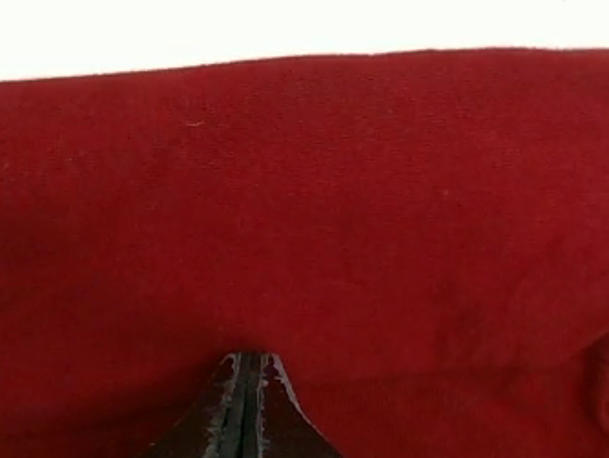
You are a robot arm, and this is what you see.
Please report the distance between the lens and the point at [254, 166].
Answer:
Approximately 14.6 cm.
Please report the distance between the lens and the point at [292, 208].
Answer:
Approximately 14.9 cm.
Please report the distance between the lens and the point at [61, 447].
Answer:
Approximately 13.8 cm.
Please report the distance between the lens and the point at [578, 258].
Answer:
Approximately 17.2 cm.
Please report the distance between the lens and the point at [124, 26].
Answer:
Approximately 14.1 cm.
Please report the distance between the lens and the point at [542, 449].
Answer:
Approximately 17.4 cm.
